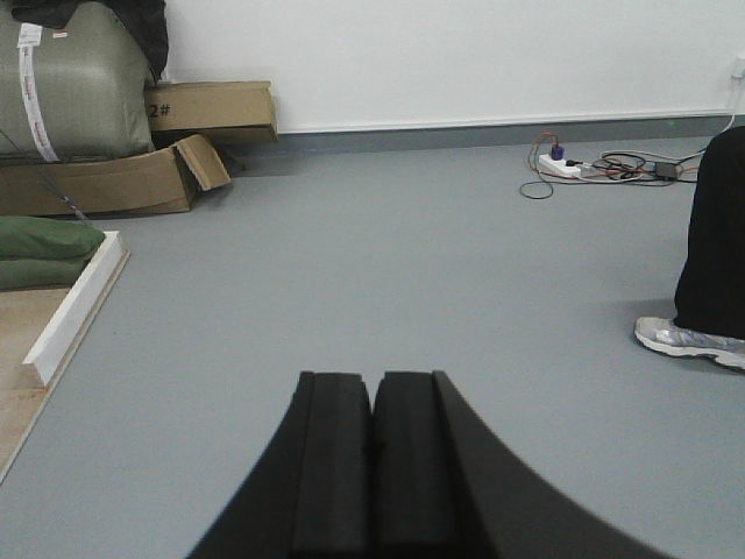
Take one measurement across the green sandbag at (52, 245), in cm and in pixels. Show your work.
True span ≈ 19.9 cm
Edges: (52, 219), (52, 284)
Apparent span = 284 − 219 = 65 px
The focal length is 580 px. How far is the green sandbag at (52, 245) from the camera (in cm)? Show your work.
Depth = focal length × true span ÷ apparent span = 580 × 19.9 ÷ 65 = 177.6 cm
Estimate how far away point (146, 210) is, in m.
2.23
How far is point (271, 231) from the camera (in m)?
2.10
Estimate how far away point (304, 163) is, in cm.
264.8
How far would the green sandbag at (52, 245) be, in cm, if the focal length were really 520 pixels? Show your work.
Depth = focal length × true span ÷ apparent span = 520 × 19.9 ÷ 65 = 159.2 cm
